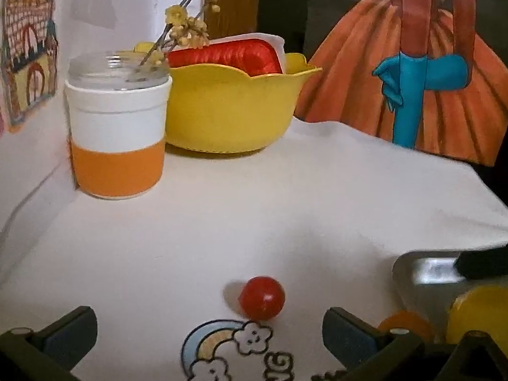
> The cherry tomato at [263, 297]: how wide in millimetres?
23
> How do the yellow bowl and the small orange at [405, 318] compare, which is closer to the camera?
small orange
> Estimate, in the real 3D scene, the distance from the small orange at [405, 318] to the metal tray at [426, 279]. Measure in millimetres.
74
